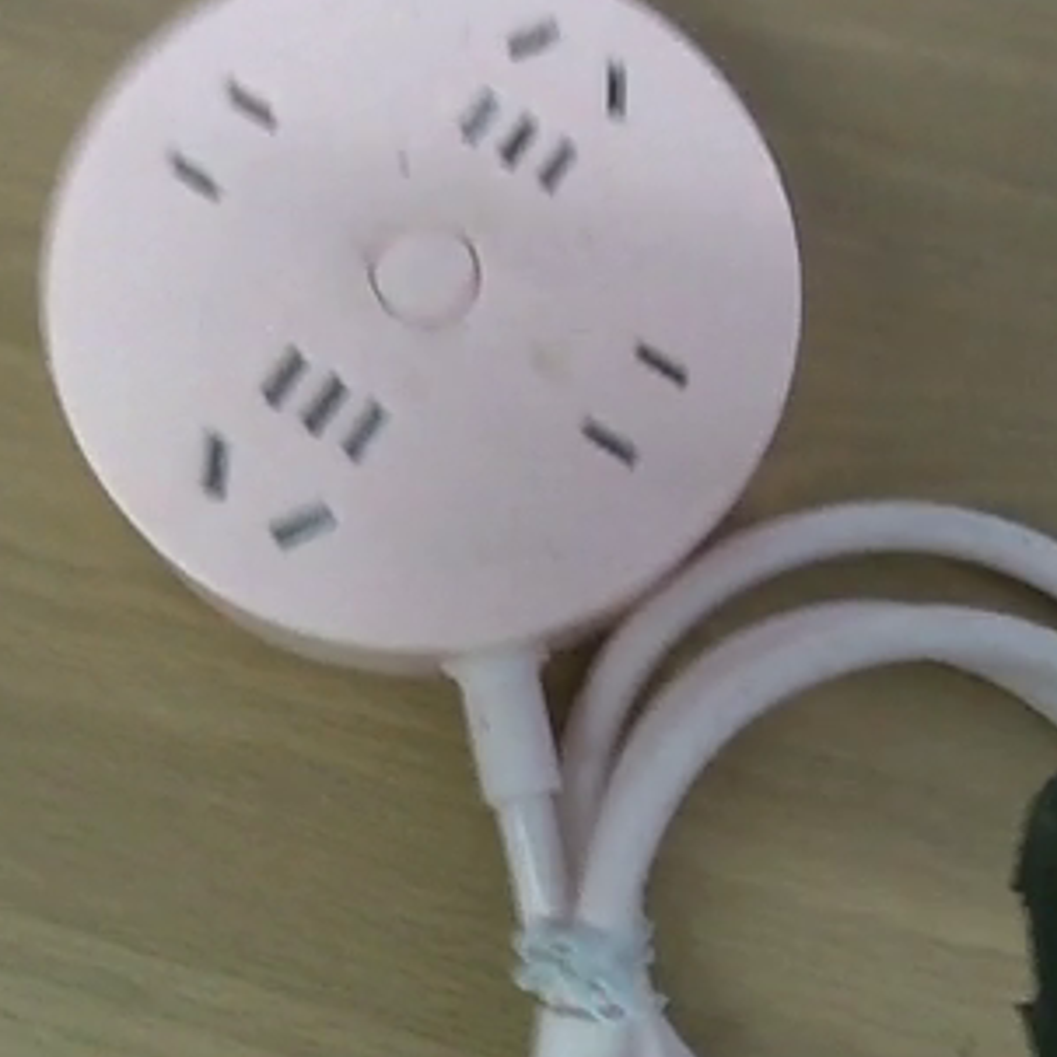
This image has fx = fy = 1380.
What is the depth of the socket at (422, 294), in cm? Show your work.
Physical size ≈ 9.9 cm
Opposite edges: (160, 32), (682, 554)
Size in the image = √((682 − 160)² + (554 − 32)²) = 738 px
Distance from the camera = focal length × physical size ÷ size in the image = 1380 × 9.9 ÷ 738 = 18.5 cm
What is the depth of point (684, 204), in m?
0.182
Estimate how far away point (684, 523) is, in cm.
17.2
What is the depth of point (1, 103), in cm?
21.6
